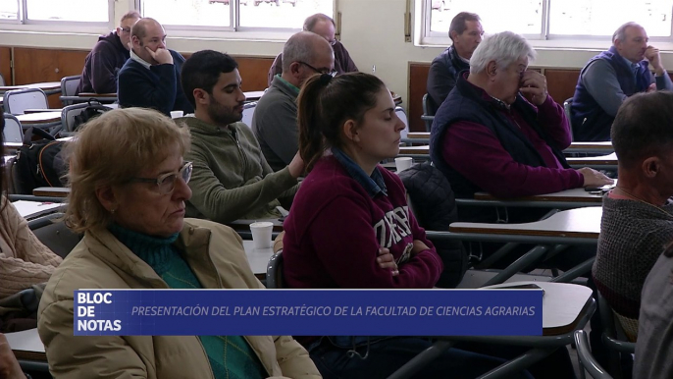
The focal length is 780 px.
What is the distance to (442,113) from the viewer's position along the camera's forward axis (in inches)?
127

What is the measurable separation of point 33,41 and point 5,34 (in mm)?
396

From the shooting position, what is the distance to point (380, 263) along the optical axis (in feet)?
6.46

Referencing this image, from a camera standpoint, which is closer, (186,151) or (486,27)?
(186,151)

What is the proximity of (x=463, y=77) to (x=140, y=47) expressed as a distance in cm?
288

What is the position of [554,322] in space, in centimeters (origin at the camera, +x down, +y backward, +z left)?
(31, -182, -51)

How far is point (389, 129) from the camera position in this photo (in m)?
2.16

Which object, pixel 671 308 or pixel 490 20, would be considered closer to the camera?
pixel 671 308

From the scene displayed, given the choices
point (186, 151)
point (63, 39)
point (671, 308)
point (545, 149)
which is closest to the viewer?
point (671, 308)

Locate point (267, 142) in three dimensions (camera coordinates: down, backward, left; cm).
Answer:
(-21, -349, 31)

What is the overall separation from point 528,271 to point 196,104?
152 centimetres

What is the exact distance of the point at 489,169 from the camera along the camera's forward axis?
10.3 ft

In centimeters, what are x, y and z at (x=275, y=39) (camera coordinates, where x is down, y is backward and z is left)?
(-160, -834, 65)

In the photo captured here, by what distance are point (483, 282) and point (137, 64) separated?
3452 mm

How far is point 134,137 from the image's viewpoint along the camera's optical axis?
58.9 inches

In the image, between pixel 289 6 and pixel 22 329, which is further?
pixel 289 6

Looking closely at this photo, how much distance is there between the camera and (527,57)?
11.2ft

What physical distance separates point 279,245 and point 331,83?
505 mm

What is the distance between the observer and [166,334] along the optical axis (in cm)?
89

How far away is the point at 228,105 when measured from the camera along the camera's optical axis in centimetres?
297

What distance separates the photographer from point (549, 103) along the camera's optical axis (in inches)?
144

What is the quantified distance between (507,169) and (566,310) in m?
1.29

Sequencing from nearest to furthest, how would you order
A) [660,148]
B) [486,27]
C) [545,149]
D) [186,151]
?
[186,151] < [660,148] < [545,149] < [486,27]
